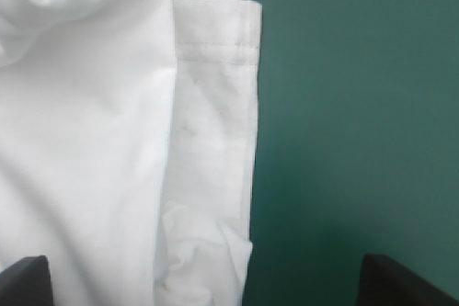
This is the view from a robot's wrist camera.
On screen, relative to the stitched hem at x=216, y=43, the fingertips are lower.
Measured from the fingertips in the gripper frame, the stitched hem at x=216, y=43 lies 0.2 inches to the right, 2.2 inches up and 2.8 inches forward.
